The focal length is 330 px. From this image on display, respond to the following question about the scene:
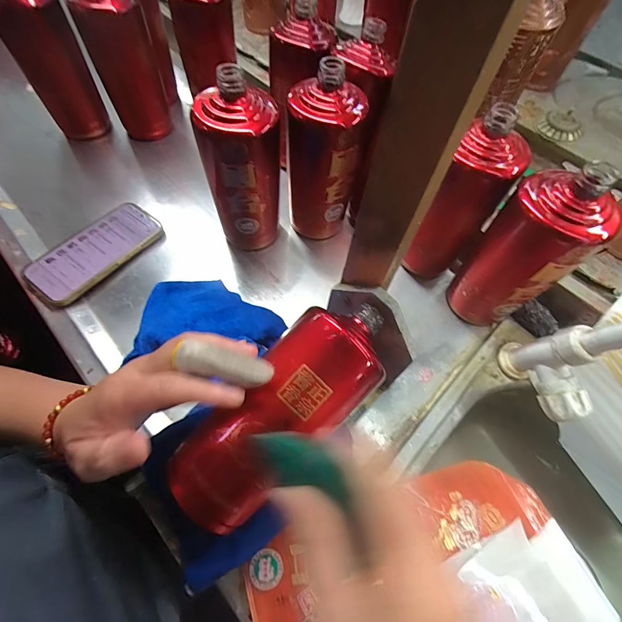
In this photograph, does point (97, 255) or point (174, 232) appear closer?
point (97, 255)

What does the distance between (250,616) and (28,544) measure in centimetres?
17.0

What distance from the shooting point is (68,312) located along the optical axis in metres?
0.370

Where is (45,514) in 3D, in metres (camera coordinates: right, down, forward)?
(-0.184, 0.141, 0.228)

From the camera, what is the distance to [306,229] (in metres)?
0.458

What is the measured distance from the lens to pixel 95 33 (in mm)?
411

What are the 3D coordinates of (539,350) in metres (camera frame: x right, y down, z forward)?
(0.229, 0.040, 0.329)

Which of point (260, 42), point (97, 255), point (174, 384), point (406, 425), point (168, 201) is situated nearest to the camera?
point (174, 384)

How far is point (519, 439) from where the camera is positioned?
0.424 metres

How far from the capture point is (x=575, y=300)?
14.94 inches

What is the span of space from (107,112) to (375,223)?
52.7 centimetres

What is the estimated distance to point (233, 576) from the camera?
27.3 centimetres

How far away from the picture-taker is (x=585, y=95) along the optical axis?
55.2 centimetres

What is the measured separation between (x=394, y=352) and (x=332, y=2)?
647 mm

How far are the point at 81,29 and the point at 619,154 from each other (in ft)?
2.478

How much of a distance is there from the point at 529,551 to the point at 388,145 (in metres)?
0.355

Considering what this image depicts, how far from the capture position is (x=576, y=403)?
1.011ft

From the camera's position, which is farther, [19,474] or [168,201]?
[168,201]

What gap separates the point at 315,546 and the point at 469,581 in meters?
0.206

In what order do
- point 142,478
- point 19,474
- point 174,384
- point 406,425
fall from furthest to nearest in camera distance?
point 406,425, point 142,478, point 19,474, point 174,384

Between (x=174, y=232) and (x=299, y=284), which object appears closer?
(x=299, y=284)

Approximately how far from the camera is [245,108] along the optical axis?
30.4 cm

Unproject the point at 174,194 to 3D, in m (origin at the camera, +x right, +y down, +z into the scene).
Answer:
(-0.199, -0.171, 0.481)
